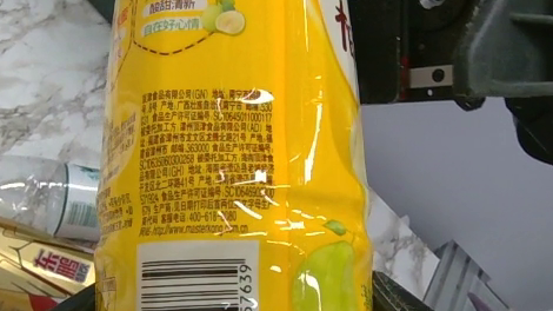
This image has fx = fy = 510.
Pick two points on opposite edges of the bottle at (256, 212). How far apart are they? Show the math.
Physical size: about 5.5 cm
Opposite edges: (99, 212), (366, 212)
Size in pixels = 366 - 99 = 267 px
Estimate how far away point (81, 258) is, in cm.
38.1
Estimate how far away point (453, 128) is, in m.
0.74
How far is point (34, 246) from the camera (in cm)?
36.6
